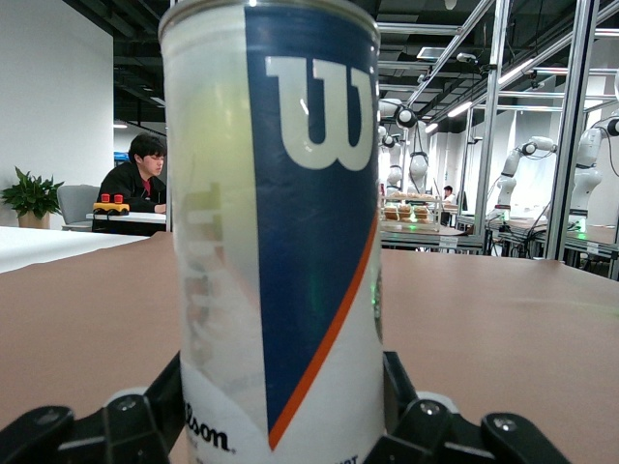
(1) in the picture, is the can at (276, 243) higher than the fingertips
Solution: yes
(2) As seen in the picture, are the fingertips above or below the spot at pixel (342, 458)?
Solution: above
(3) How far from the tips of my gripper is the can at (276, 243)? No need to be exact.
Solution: 8 centimeters
